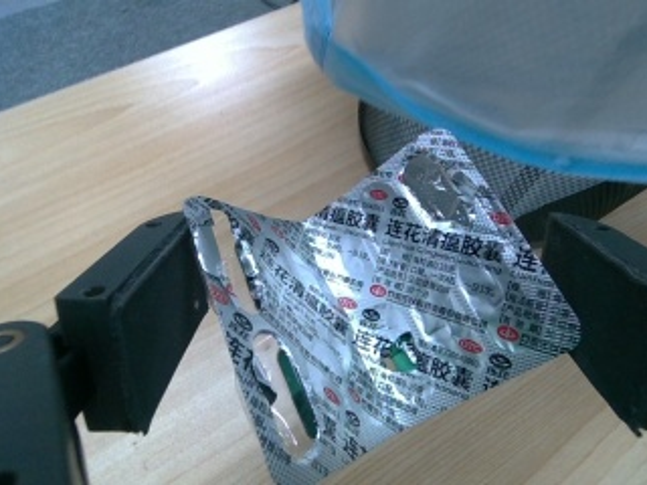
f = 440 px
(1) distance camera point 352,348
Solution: 8.7 cm.
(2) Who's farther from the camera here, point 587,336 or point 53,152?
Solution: Point 53,152.
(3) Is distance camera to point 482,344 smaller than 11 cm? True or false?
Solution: True.
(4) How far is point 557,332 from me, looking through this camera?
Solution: 7.3 cm.
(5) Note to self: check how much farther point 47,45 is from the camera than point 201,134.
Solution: 91.4 cm.
